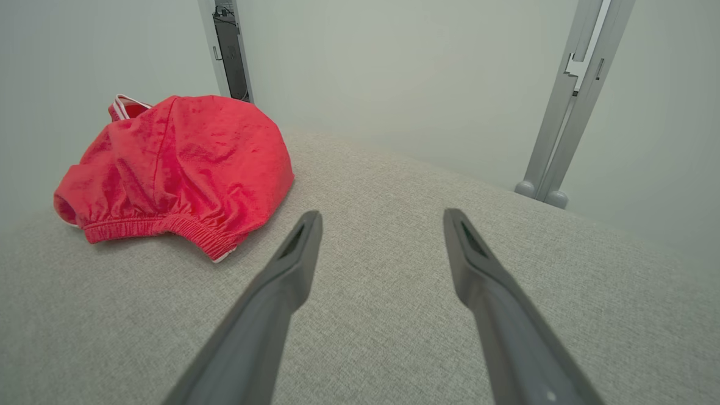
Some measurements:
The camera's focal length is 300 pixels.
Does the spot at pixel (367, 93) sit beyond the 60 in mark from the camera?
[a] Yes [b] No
[b] No
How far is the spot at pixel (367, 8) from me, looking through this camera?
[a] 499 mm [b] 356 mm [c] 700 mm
[c] 700 mm
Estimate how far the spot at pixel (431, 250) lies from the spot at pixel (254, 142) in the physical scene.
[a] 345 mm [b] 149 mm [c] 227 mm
[c] 227 mm
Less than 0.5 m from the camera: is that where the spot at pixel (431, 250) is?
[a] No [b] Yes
[b] Yes
